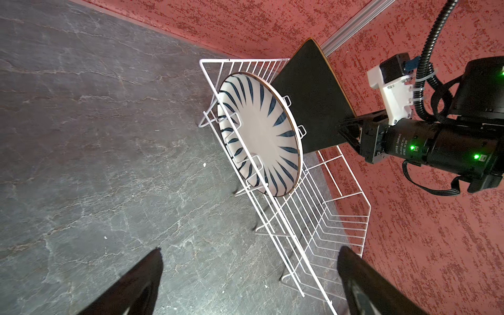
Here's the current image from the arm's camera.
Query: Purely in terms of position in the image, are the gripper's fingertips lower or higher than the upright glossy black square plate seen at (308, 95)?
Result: Lower
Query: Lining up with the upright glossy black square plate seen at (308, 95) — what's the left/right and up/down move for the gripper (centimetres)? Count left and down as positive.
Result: [-13.1, -2.6]
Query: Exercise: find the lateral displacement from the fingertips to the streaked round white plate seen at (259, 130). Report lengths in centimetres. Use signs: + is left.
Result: -1.8
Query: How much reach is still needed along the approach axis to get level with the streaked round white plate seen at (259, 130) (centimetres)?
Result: 20.9
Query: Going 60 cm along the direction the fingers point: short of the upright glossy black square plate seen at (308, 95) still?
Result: No
